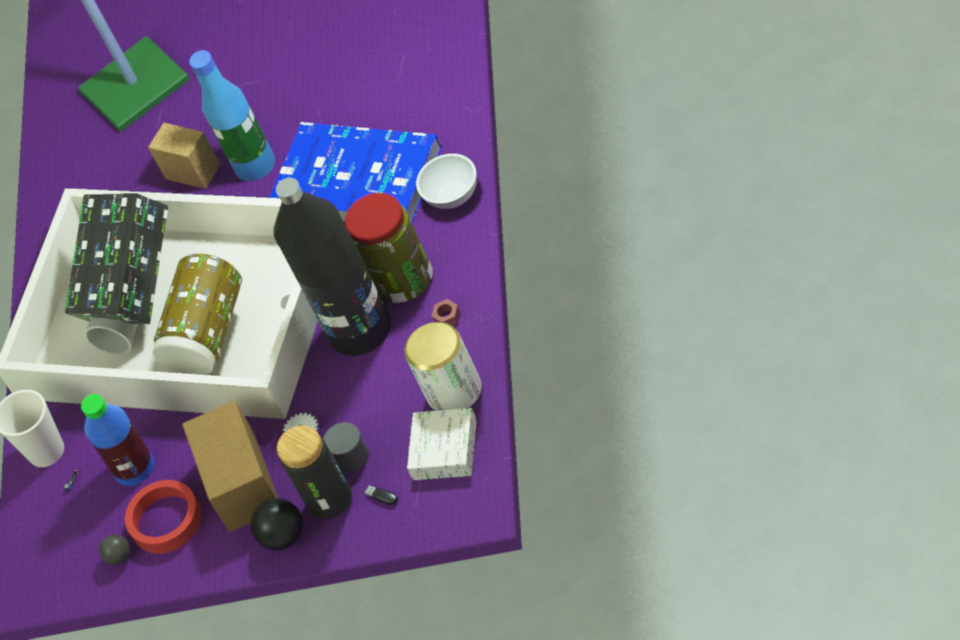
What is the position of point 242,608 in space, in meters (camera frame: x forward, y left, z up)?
(5.050, 0.384, -0.466)

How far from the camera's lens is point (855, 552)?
480.8 cm

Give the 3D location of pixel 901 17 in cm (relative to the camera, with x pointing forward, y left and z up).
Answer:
(539.9, -72.8, 52.2)

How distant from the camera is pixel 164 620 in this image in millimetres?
5077

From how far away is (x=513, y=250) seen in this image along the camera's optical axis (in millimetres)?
5329

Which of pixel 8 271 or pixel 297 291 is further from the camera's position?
pixel 8 271

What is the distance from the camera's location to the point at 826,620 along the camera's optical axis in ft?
15.59

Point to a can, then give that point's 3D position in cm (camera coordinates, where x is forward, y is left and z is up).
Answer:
(443, 367), at (394.3, 4.6, -6.0)

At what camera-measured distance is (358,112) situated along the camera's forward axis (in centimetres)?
437.2

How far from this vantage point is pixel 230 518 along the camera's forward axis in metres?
3.99

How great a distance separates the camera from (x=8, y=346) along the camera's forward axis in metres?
4.19

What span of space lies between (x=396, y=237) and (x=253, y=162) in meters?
0.35

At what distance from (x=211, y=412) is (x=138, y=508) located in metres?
0.16

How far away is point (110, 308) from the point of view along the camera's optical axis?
4.15 metres

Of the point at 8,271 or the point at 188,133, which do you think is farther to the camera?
the point at 8,271

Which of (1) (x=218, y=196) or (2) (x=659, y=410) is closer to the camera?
(1) (x=218, y=196)

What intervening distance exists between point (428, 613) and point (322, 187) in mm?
946

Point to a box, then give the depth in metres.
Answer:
(116,258), 4.162 metres

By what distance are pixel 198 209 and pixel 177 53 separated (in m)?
0.36
